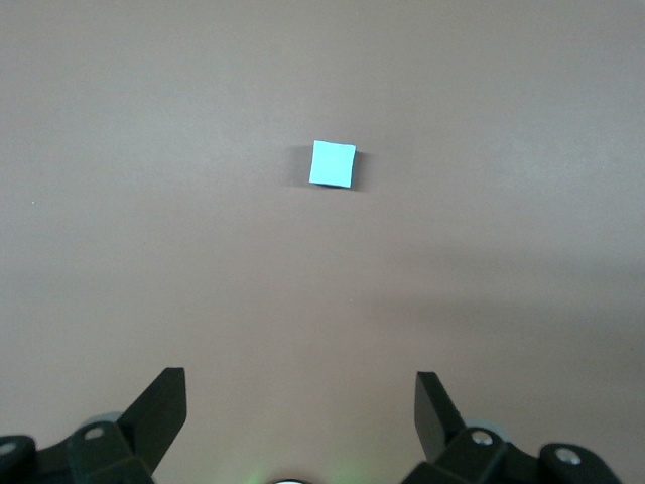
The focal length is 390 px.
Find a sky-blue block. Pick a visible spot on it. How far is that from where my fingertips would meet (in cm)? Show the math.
Where the fingertips would meet: pixel (301, 394), depth ~ 16.4 cm
Sky-blue block: pixel (333, 161), depth ~ 55.2 cm
Forward = object depth - fingertip depth = 55.2 - 16.4 = 38.8 cm
Right of the fingertips ~ 2.1 cm
Down from the fingertips ~ -18.1 cm
Total distance = sqrt(forward**2 + right**2 + down**2) = sqrt(38.8**2 + 2.1**2 + (-18.1)**2) = 42.9 cm
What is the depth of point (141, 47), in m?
0.603
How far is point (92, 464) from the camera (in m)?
0.093
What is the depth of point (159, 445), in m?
0.126
